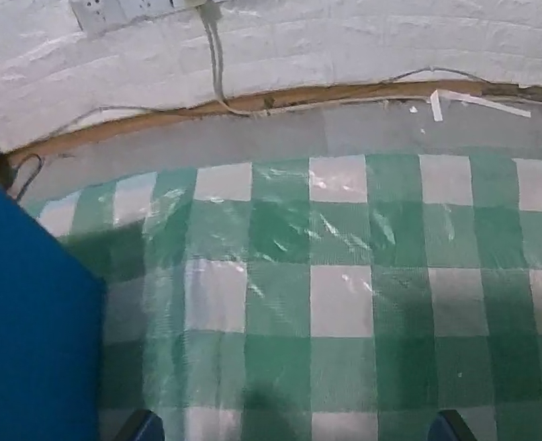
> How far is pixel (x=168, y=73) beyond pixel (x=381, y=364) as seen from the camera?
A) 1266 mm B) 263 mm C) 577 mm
C
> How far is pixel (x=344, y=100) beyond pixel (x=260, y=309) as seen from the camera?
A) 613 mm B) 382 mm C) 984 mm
A
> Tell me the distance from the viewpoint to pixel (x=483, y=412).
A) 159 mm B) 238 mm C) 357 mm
A
